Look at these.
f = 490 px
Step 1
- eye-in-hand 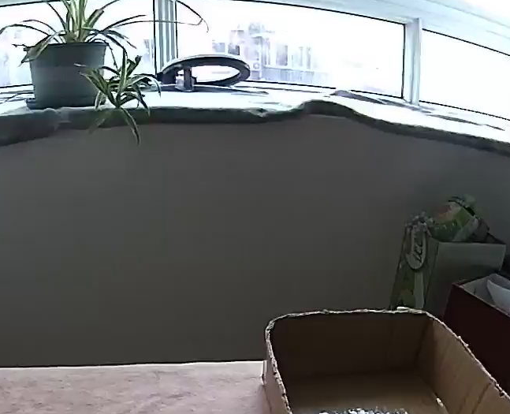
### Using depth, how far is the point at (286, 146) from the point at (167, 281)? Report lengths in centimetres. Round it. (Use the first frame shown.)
32 cm

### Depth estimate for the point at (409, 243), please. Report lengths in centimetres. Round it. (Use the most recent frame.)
96 cm

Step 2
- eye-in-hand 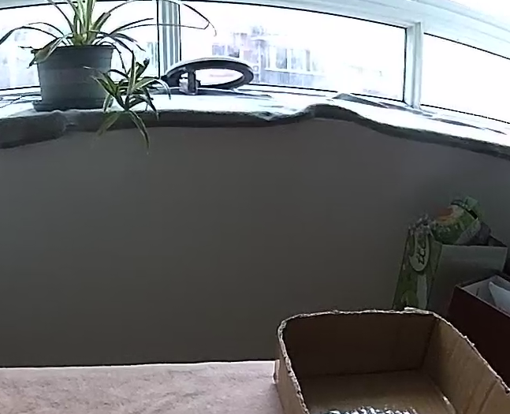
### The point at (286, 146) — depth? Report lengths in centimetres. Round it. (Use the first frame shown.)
85 cm

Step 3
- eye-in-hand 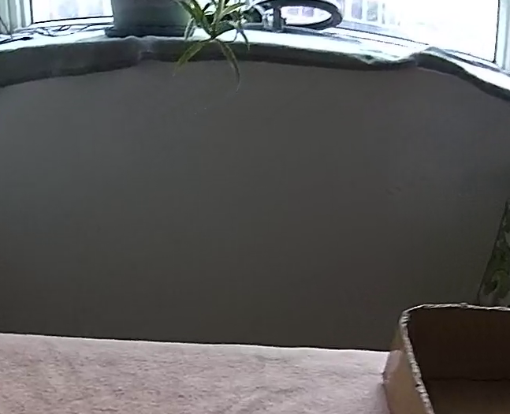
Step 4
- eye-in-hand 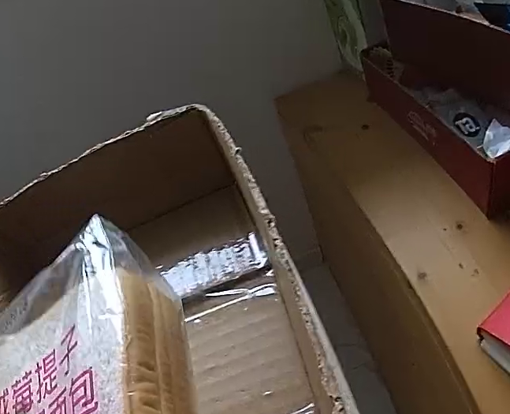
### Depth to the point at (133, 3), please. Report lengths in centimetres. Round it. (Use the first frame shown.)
144 cm

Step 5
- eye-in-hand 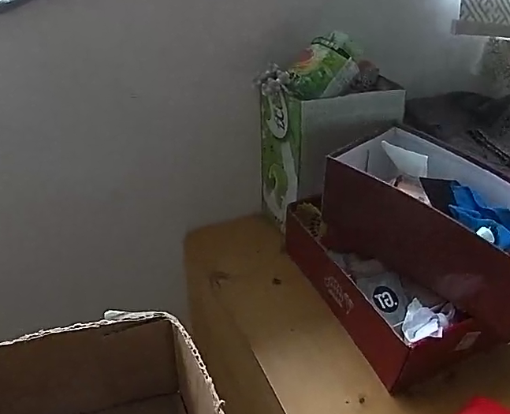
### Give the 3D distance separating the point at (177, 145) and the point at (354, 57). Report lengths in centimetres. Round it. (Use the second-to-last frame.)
58 cm

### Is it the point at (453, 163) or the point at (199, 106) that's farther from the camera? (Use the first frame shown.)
the point at (453, 163)

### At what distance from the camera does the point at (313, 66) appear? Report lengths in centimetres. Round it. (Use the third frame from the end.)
71 cm

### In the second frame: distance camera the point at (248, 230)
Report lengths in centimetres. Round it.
88 cm

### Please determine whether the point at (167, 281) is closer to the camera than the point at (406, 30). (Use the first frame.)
yes

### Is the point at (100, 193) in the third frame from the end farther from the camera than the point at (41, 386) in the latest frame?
yes

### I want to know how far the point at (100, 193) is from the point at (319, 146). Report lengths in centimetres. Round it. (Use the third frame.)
35 cm

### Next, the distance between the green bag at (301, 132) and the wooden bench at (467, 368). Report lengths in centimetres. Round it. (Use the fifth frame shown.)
38 cm

